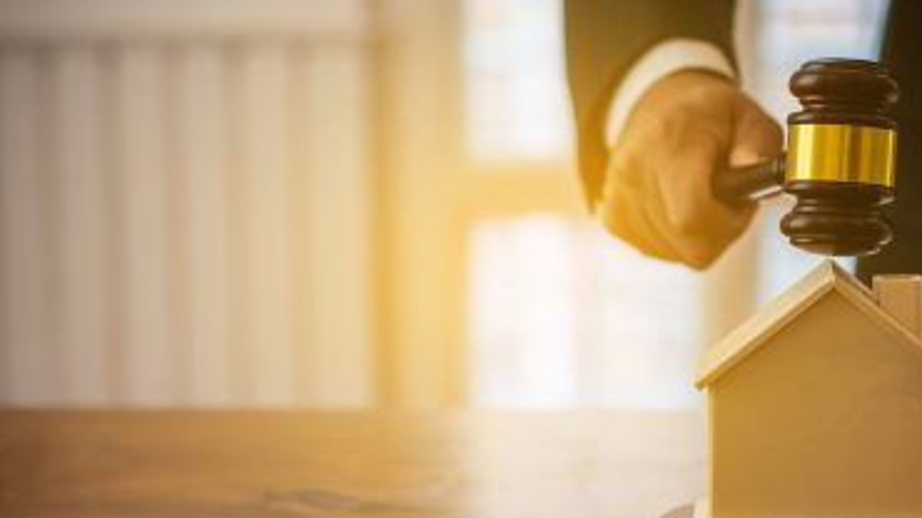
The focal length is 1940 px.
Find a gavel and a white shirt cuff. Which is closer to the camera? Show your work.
Gavel: pixel (831, 160), depth ≈ 63.9 cm
White shirt cuff: pixel (659, 70), depth ≈ 96.1 cm
Comparison: 63.9 < 96.1
Closer to the camera: gavel
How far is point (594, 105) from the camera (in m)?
1.010
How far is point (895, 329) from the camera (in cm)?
63.9
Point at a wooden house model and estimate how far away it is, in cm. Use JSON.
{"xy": [831, 417], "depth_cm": 64.7}
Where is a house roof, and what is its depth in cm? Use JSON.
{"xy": [806, 300], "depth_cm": 63.5}
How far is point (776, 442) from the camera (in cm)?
64.8
